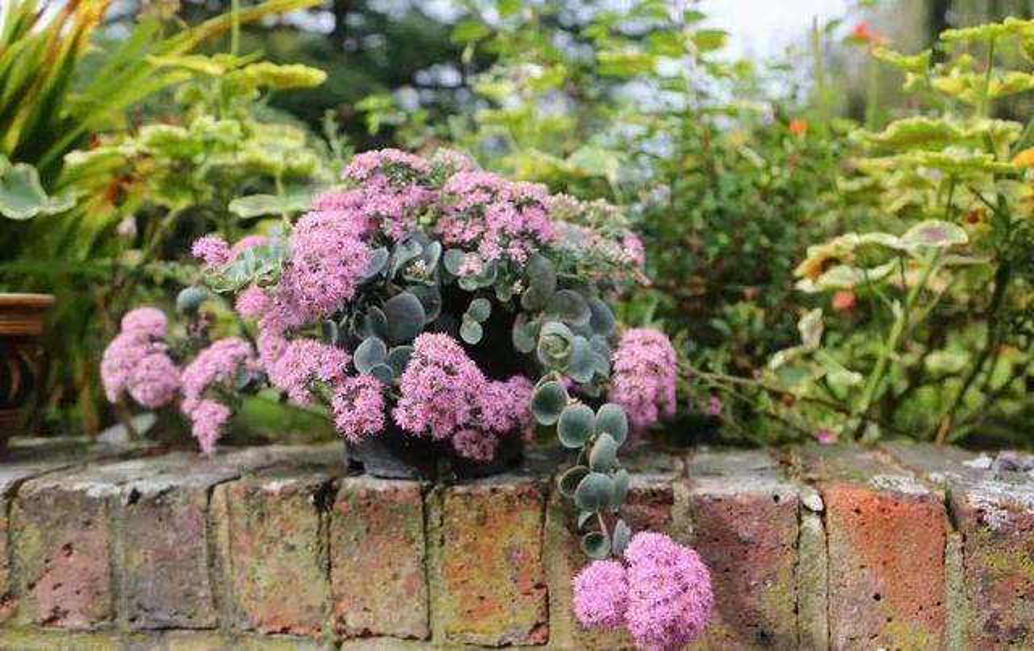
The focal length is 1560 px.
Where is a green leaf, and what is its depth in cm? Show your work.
Position in the image: (269, 205)
Opposite edges: (228, 207), (311, 202)
Apparent size = √((311 − 228)² + (207 − 202)²) = 83 px
Actual size ≈ 8.0 cm
Depth = focal length × actual size ÷ apparent size = 1560 × 8.0 ÷ 83 = 150.4 cm
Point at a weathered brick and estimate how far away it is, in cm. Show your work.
Position in the image: (172, 540)
Opposite edges: (147, 627), (196, 453)
Apparent size = √((196 − 147)² + (627 − 453)²) = 181 px
Actual size ≈ 15.0 cm
Depth = focal length × actual size ÷ apparent size = 1560 × 15.0 ÷ 181 = 129.3 cm
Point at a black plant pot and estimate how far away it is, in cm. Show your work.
Position in the image: (427, 457)
Opposite edges: (346, 453), (521, 459)
Apparent size = √((521 − 346)² + (459 − 453)²) = 175 px
Actual size ≈ 14.2 cm
Depth = focal length × actual size ÷ apparent size = 1560 × 14.2 ÷ 175 = 126.6 cm
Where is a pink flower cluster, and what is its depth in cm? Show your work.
Position in the image: (459, 399)
Opposite edges: (406, 370), (522, 430)
Apparent size = √((522 − 406)² + (430 − 370)²) = 131 px
Actual size ≈ 10.0 cm
Depth = focal length × actual size ÷ apparent size = 1560 × 10.0 ÷ 131 = 119.1 cm
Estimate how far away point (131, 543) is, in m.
1.301
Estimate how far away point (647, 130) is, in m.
1.764
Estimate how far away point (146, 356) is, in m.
1.408
